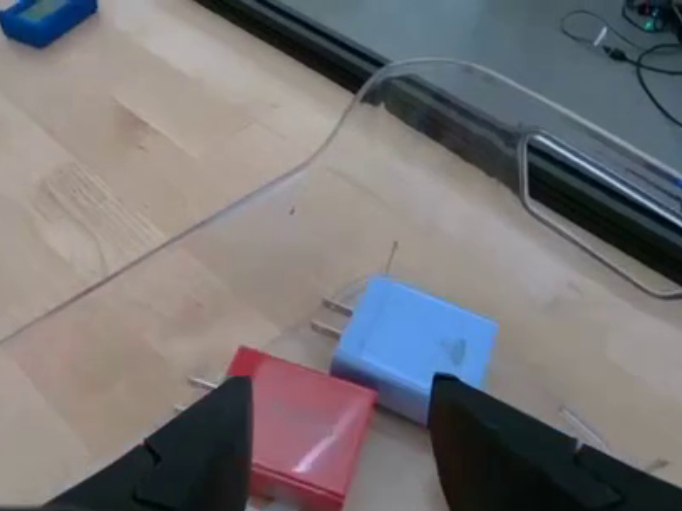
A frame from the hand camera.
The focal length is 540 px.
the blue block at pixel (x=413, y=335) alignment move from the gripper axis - 0.040 metres right and 0.033 metres down
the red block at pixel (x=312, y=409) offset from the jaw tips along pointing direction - 0.075 metres
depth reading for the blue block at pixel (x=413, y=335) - 0.216 metres
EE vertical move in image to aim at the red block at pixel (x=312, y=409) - down
